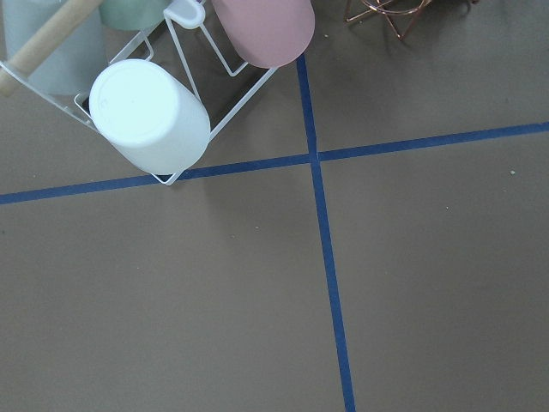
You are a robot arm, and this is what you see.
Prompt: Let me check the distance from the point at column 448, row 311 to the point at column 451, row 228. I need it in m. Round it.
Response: approx. 0.08 meters

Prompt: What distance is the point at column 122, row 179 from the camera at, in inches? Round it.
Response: approx. 16 inches

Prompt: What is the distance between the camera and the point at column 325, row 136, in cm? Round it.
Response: approx. 41 centimeters

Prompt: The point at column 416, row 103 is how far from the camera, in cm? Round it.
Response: approx. 41 centimeters

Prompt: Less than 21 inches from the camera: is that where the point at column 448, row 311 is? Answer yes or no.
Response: yes

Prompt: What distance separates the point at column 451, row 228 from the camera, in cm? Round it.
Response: approx. 40 centimeters

